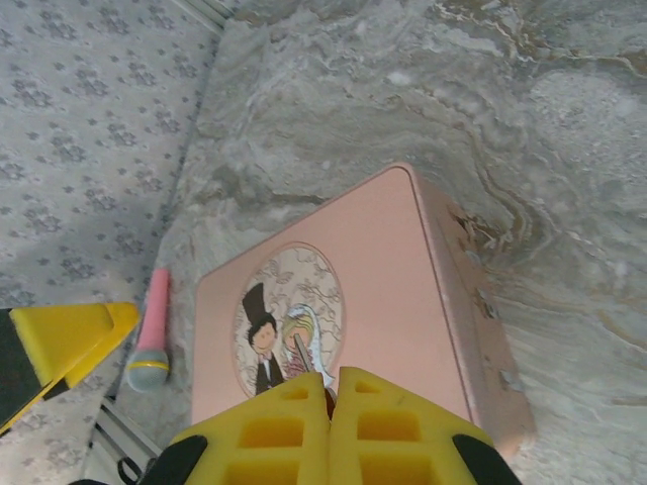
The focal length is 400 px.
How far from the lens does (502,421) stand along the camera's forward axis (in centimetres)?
19.5

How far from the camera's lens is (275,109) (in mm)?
534

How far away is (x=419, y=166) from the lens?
347mm

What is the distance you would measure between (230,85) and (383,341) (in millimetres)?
562

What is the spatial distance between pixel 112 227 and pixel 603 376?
2.235 ft

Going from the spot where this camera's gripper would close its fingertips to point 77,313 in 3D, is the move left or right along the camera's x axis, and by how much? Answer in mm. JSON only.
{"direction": "left", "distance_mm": 113}

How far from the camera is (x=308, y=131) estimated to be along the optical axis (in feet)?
1.54

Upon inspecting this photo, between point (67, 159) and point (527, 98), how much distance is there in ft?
2.09

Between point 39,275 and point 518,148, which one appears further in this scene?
point 39,275

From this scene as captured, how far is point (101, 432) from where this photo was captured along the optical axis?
62.0 centimetres

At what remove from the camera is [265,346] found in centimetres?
28.9

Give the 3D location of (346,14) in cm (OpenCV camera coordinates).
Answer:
(2.6, -28.2, 48.3)

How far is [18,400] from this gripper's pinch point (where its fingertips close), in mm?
142

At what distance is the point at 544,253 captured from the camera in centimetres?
25.9

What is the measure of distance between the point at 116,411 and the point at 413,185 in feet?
1.98

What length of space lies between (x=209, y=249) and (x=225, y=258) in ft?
0.15

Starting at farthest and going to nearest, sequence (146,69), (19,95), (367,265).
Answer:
(146,69) → (19,95) → (367,265)

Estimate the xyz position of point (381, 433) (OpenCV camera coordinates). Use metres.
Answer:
(0.011, 0.035, 0.073)

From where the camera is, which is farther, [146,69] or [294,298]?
[146,69]

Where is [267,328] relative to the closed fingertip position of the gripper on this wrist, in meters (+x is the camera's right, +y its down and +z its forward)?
(-0.044, 0.028, 0.200)

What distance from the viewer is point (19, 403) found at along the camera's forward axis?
15.7 cm

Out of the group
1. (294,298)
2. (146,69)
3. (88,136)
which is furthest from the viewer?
(146,69)

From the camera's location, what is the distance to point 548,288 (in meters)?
0.25

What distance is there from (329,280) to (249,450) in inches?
8.08

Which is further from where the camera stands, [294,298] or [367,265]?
[294,298]

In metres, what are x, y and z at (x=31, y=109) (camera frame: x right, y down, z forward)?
(-0.431, -0.197, 0.575)

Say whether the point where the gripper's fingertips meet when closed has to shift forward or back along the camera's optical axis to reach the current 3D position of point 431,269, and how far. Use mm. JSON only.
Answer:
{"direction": "forward", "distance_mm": 122}
